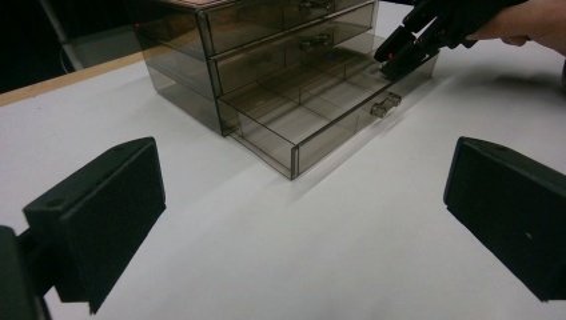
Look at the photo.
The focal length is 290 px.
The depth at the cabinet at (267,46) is 25 centimeters.
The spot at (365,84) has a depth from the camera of 32 centimeters.
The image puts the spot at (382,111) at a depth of 25 centimeters.
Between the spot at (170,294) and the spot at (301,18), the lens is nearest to the spot at (170,294).
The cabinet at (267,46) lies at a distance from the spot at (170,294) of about 20 centimeters.
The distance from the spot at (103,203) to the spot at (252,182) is 15 centimeters.
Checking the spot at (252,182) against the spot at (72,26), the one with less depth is the spot at (252,182).
